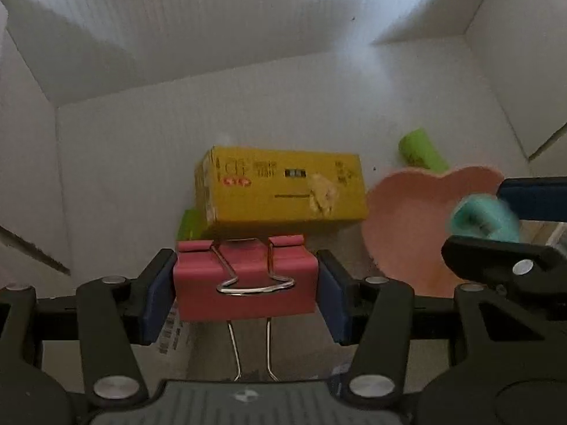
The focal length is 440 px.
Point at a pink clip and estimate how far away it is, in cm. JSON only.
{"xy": [225, 280], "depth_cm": 13.6}
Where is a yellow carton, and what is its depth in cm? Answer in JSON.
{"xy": [248, 190], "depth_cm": 16.9}
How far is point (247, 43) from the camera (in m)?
0.23
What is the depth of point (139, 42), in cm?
21.3
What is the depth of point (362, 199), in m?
0.18
